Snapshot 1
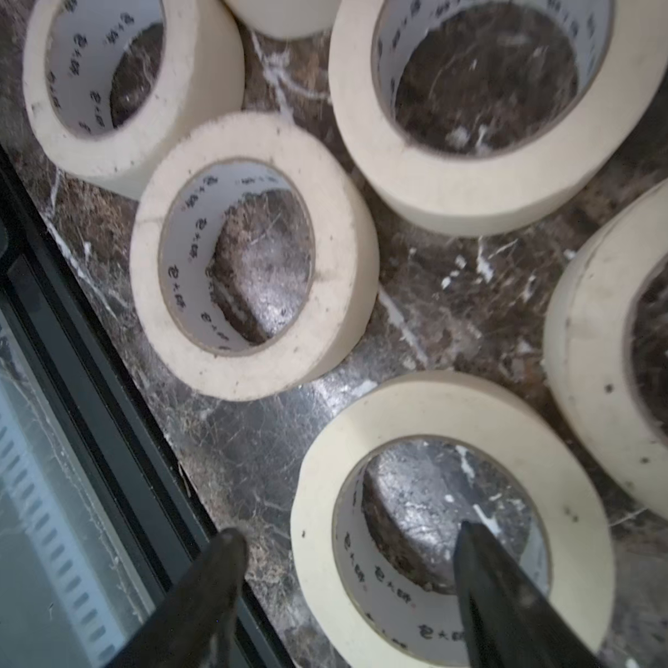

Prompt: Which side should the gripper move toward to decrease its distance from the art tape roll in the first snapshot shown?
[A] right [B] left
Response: [B] left

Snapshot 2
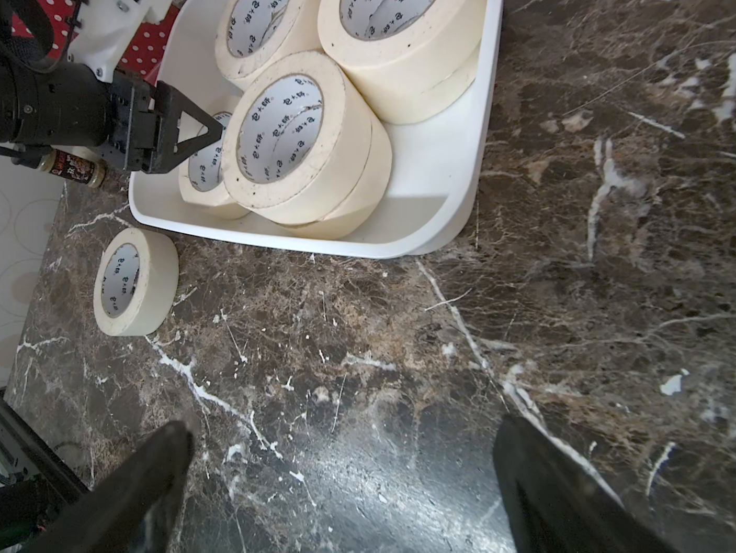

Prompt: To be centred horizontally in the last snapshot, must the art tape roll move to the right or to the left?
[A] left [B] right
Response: [B] right

